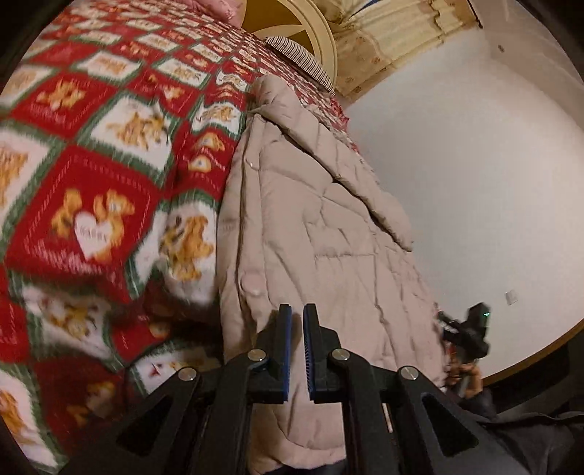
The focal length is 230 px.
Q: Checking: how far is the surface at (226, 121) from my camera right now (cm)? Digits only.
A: 22.3
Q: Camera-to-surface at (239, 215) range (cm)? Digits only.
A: 15.3
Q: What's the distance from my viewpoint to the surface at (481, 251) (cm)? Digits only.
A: 105.5
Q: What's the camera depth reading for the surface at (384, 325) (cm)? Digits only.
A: 22.5
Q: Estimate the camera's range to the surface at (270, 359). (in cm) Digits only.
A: 8.0
